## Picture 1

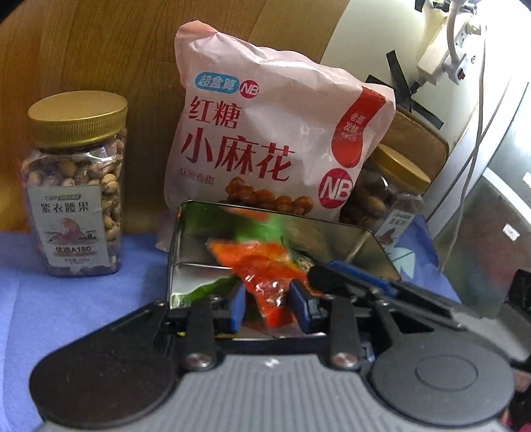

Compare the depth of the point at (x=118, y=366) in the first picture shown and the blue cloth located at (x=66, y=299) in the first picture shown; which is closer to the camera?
The point at (x=118, y=366) in the first picture shown

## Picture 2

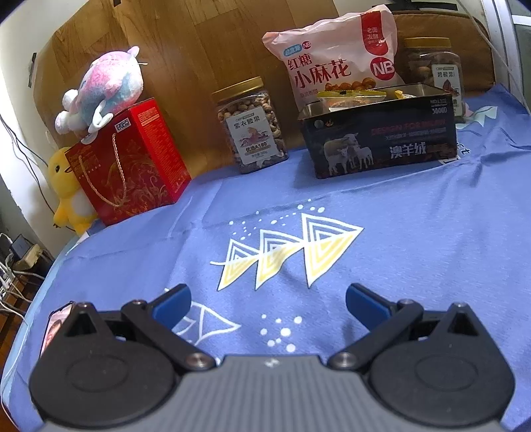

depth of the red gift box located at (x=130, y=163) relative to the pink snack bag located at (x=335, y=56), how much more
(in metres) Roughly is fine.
0.06 m

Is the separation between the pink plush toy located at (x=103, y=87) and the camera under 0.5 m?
Yes

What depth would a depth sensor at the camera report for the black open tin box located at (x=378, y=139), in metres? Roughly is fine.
0.27 m

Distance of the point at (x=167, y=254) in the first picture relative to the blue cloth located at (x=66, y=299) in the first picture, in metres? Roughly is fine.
0.12 m

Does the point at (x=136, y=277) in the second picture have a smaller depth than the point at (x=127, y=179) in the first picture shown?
No

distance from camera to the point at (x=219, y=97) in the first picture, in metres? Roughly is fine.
0.17 m

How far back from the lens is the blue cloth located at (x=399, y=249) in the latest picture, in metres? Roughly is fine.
0.18 m

